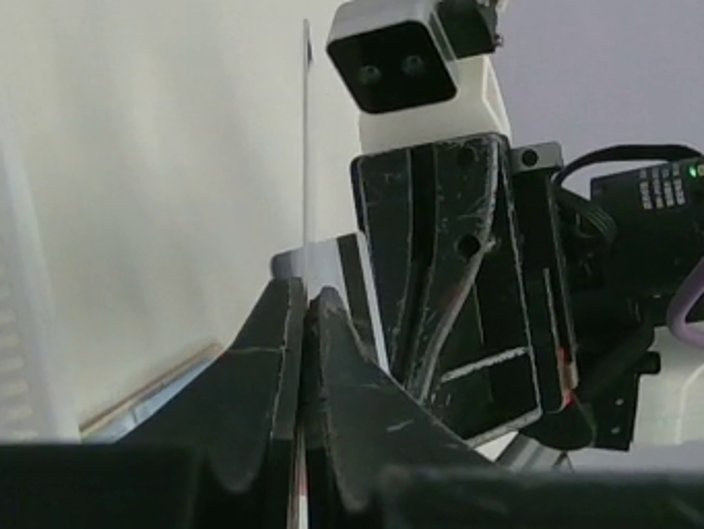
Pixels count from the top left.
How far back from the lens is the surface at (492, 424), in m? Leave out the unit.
0.28

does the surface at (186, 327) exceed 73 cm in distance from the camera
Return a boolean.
false

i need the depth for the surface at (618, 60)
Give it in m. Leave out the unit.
0.80

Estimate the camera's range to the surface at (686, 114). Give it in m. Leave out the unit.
0.78

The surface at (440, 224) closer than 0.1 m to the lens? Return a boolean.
false

